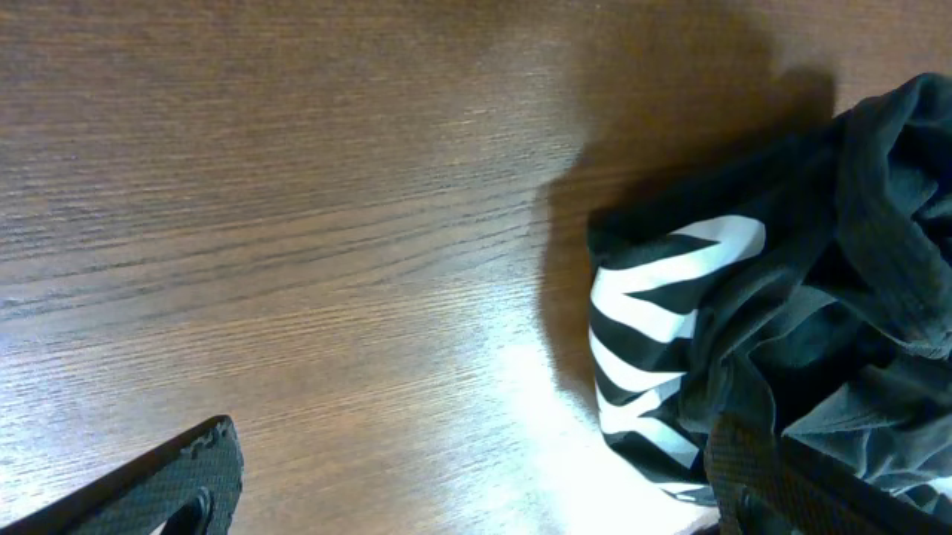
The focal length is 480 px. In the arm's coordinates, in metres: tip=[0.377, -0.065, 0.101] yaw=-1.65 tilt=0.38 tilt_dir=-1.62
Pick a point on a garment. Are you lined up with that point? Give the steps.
Garment: at (771, 302)
Where the gripper would land: (368, 236)
Gap right in the image: about 0.152 m
Gap up in the image: about -0.025 m
Image right, in the arm's axes = (cos(yaw), sin(yaw)) = (cos(-1.65), sin(-1.65)) = (-0.079, -0.997)
Image up, in the arm's axes = (-sin(yaw), cos(yaw)) = (0.997, -0.079)
Move = gap right * image right + gap up * image up = 0.152 * (-0.079, -0.997) + (-0.025) * (0.997, -0.079) = (-0.037, -0.150) m
Goal = tip + move = (0.377, -0.065) + (-0.037, -0.150) = (0.340, -0.215) m
Length of the move = sqrt((-0.037)^2 + (-0.150)^2) = 0.154 m
Lined up (within 0.02 m)? 0.154 >= 0.02, so no
